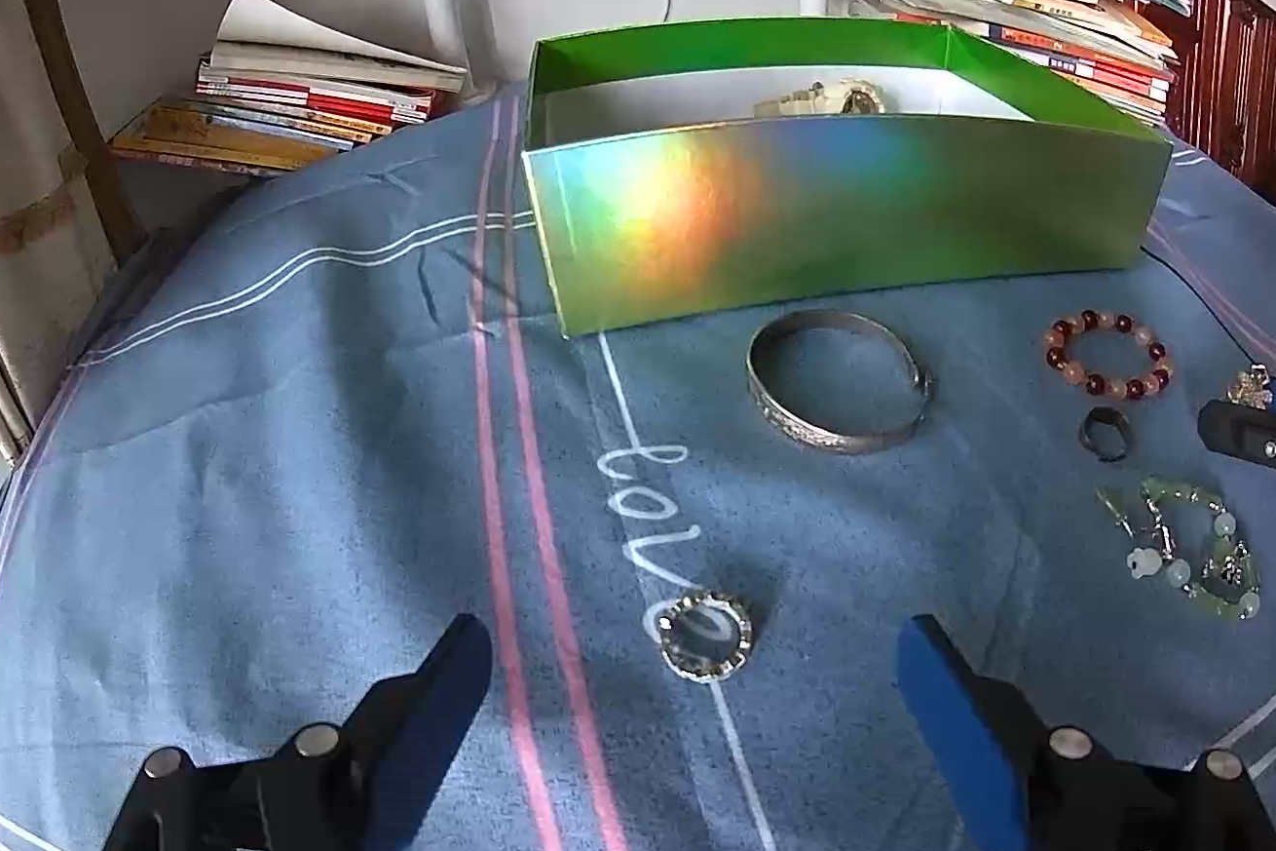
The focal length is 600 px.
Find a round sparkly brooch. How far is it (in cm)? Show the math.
Position in the image: (704, 636)
Edges: (663, 656), (748, 616)
Apparent size = √((748 - 663)² + (656 - 616)²) = 94 px
Physical size ≈ 2.3 cm
Depth = focal length × physical size / apparent size = 600 × 2.3 / 94 = 14.7 cm
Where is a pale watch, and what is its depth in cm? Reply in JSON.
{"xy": [834, 99], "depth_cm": 28.3}
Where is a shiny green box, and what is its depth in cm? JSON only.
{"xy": [829, 221], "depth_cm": 19.0}
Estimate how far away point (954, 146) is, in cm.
17.2
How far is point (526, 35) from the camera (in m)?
0.479
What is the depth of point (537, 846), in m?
0.108
